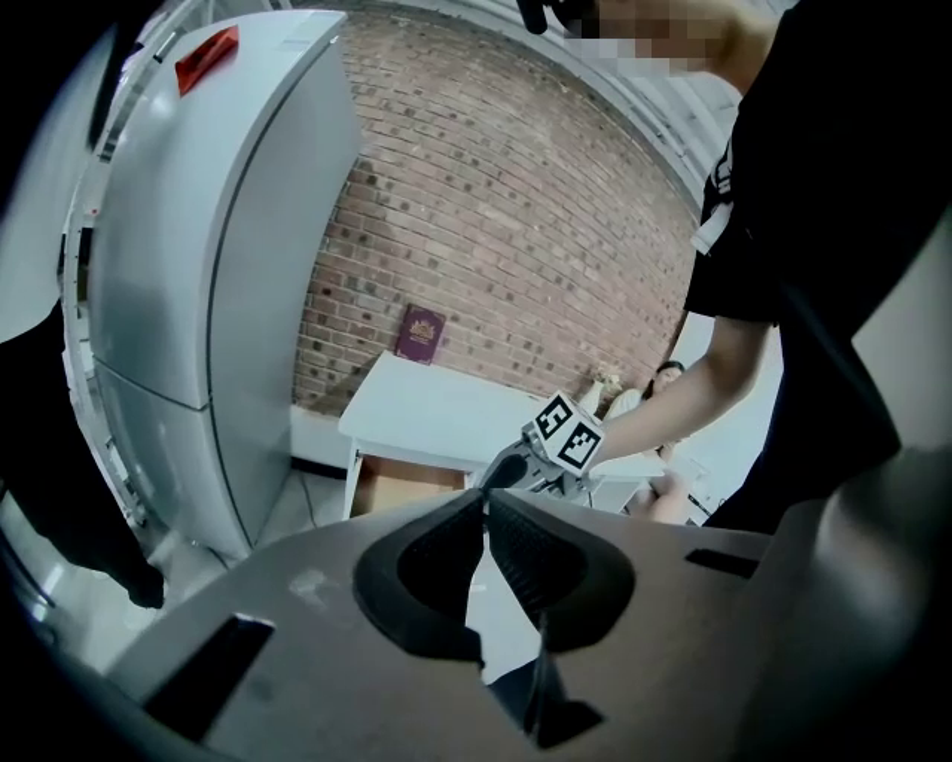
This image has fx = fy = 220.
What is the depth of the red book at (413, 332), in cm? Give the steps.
Real size: about 15.2 cm
Endpoints: (400, 328), (437, 340)
Size in the image = sqrt((437 - 400)^2 + (340 - 328)^2) = 39 px
Distance from the camera = focal length * real size / size in the image = 220 * 15.2 / 39 = 85.7 cm
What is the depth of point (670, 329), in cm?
129.2
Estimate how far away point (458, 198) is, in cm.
73.4
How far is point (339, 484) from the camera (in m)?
0.982
